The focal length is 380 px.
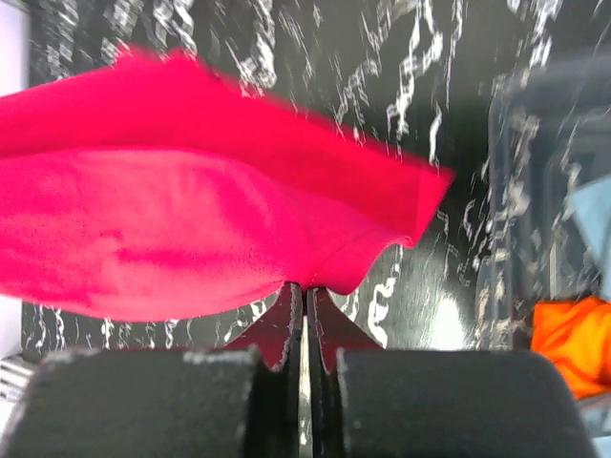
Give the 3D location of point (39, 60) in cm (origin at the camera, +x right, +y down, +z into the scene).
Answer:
(-50.2, -32.1, 68.7)

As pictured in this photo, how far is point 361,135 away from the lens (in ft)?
1.521

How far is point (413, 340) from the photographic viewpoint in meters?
0.450

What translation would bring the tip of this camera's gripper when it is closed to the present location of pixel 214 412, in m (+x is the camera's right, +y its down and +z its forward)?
(-0.008, -0.001, -0.111)

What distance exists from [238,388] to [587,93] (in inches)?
18.39

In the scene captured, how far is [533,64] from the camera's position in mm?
390

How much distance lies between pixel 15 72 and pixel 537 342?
978mm

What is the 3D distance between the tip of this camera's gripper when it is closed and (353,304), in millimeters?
341

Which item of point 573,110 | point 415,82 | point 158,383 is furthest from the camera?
point 415,82

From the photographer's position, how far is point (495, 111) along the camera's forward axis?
0.406 m

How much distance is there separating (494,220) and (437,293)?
103 mm

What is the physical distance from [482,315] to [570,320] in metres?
0.083

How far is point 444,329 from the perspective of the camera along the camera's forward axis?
0.436 metres

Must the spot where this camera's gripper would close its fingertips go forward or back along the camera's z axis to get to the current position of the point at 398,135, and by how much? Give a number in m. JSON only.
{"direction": "forward", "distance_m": 0.297}

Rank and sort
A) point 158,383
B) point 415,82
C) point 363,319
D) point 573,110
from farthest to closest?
point 363,319, point 415,82, point 573,110, point 158,383

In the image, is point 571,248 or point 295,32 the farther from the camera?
point 295,32

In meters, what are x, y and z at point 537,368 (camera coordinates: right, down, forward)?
(0.020, 0.012, 0.033)

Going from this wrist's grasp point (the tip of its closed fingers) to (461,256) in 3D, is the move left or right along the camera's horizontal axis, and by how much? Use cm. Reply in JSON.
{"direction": "right", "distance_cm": 17.5}

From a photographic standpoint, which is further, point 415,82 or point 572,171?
point 415,82

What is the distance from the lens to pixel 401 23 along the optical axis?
1.441 ft

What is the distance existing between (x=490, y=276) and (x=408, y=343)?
124 millimetres

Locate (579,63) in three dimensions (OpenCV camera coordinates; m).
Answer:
(0.274, -0.172, 0.375)

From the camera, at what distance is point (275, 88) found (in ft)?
1.659

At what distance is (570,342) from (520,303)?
6.1 centimetres

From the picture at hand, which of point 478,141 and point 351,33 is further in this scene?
point 351,33

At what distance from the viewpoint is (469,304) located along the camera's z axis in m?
0.424

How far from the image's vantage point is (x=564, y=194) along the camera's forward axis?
1.258 ft
